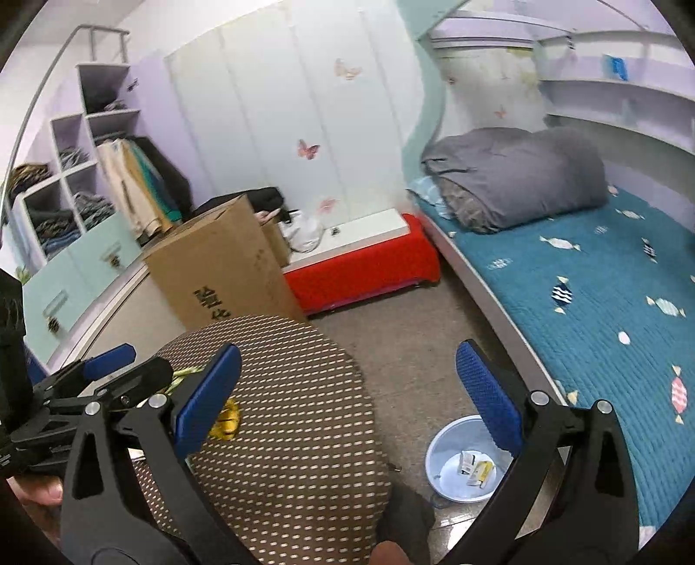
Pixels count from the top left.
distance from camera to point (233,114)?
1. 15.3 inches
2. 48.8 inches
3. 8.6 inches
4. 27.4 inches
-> 2.
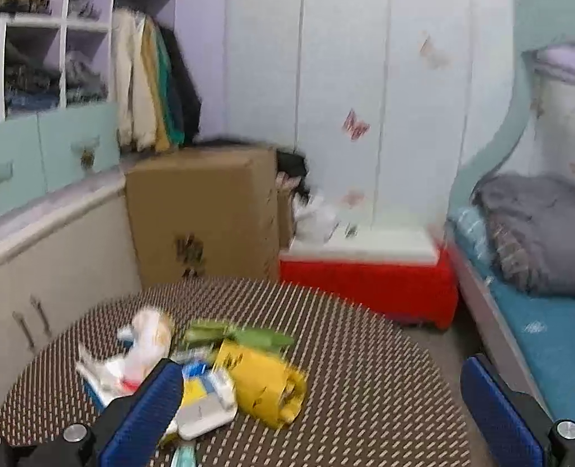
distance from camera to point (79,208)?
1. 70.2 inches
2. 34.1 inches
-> 2.
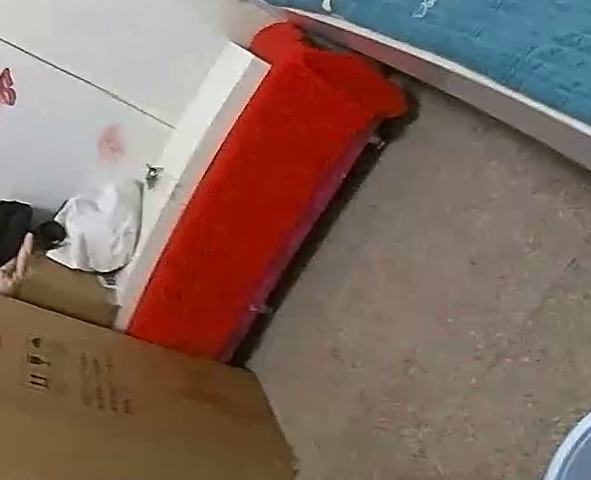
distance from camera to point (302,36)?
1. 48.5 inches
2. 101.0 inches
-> 1.
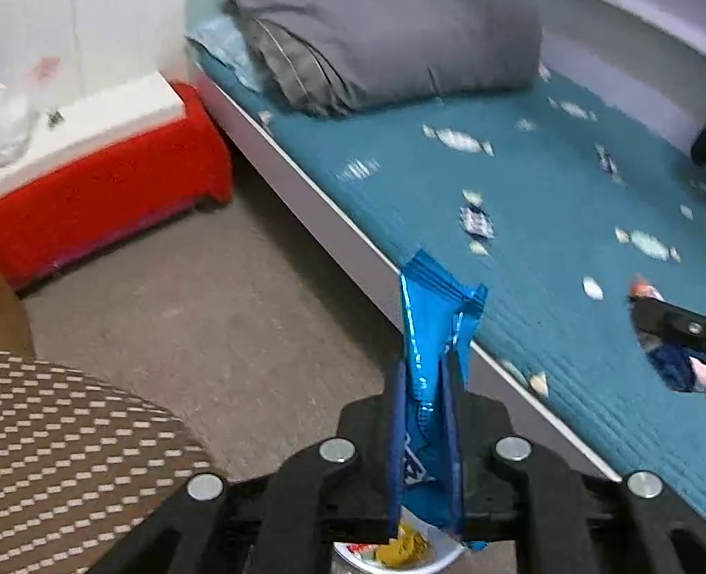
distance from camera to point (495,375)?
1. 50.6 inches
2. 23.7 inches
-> 2.
